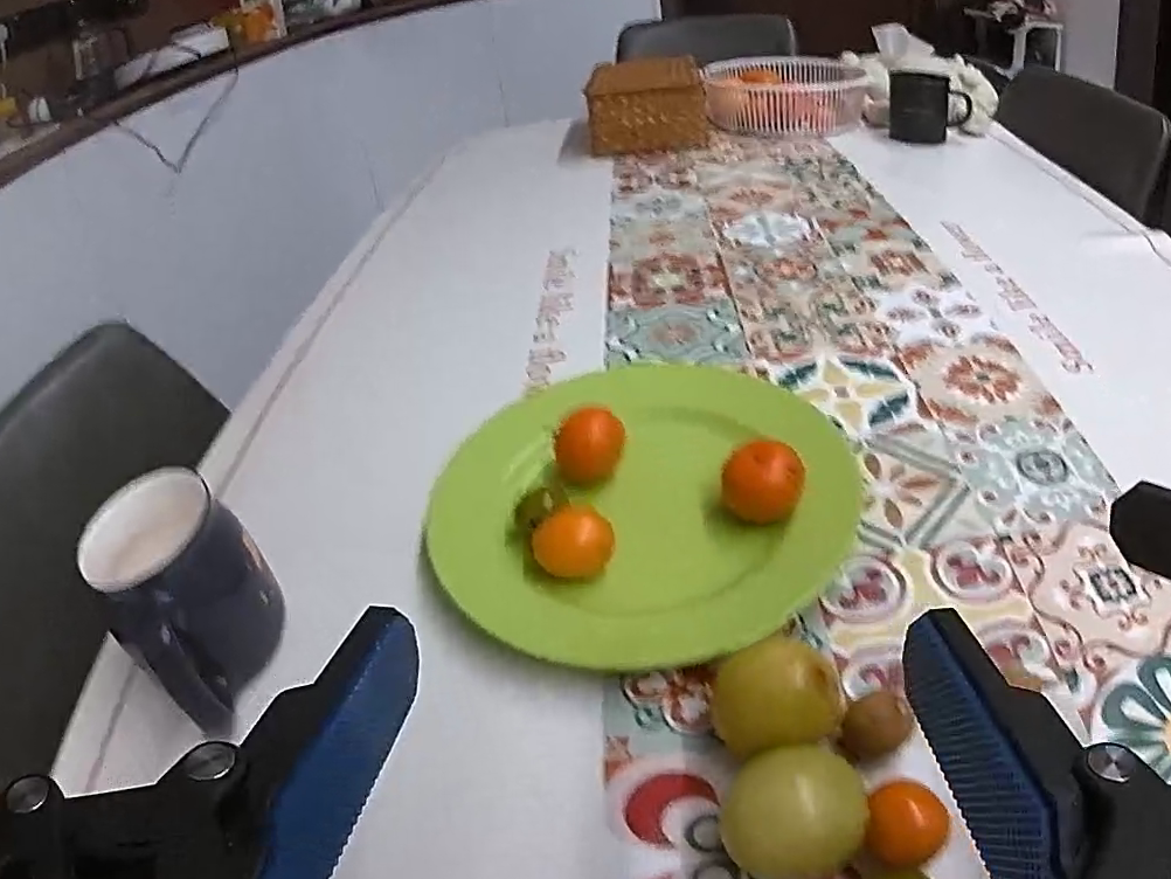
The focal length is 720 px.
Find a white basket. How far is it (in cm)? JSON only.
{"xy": [815, 97], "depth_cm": 89.6}
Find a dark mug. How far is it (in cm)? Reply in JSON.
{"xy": [191, 599], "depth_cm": 26.0}
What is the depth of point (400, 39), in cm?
171.4
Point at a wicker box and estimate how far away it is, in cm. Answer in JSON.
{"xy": [645, 102], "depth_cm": 87.6}
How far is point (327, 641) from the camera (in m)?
0.322
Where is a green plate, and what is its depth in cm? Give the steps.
Position in the image: (698, 582)
Edge pixels: (425, 518), (858, 518)
Apparent size = 858 − 425 = 433 px
Actual size ≈ 21.7 cm
Distance from the camera = focal length × actual size ÷ apparent size = 720 × 21.7 ÷ 433 = 36.1 cm
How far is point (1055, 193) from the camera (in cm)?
73.6
